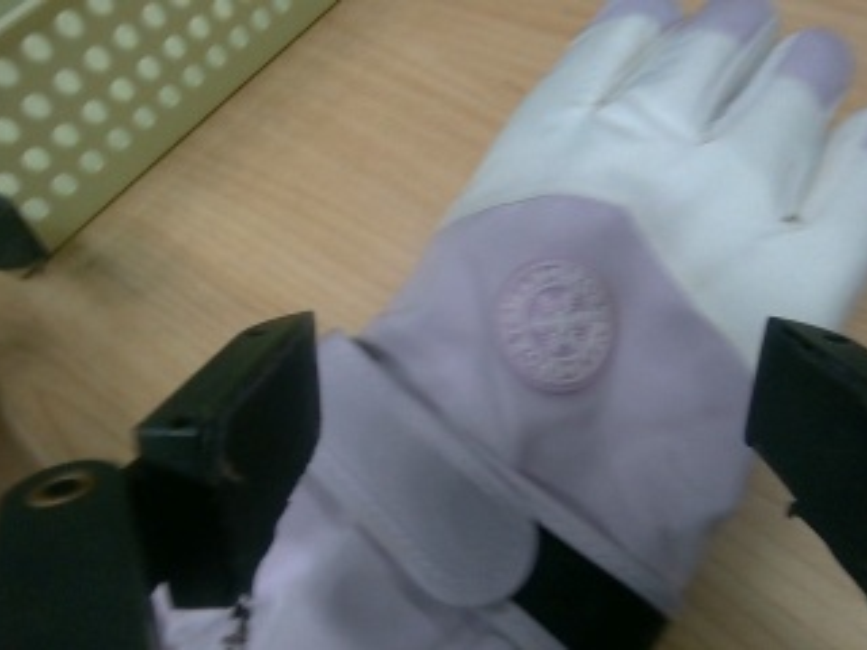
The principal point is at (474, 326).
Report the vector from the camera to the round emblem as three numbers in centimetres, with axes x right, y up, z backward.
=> (1.8, 0.4, -13.0)
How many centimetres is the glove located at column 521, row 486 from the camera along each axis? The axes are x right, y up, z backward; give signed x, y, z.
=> (1.0, -3.3, -12.0)
